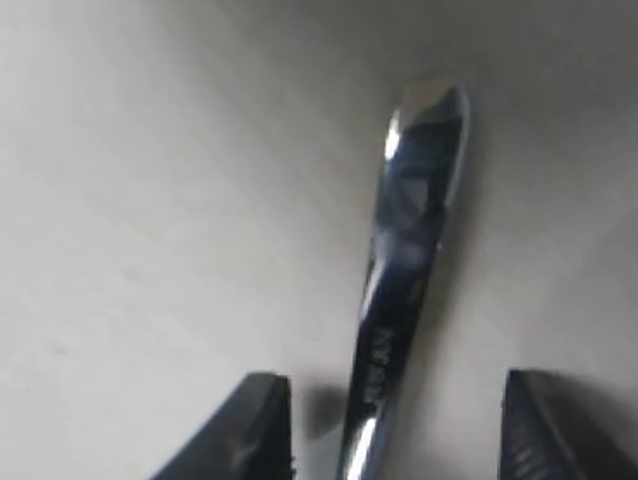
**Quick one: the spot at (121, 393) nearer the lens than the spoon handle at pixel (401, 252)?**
nope

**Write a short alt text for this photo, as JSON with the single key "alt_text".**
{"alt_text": "A blurry close-up of a slim, shiny metal handle with a rounded end."}

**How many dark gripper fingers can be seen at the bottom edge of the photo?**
There are two dark gripper fingers.

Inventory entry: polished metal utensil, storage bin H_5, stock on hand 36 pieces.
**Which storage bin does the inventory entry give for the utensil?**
The utensil's storage bin is H_5.

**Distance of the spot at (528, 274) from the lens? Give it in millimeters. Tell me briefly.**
The distance between the lens and the spot at (528, 274) is 113 mm.

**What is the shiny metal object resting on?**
On a plain grey surface

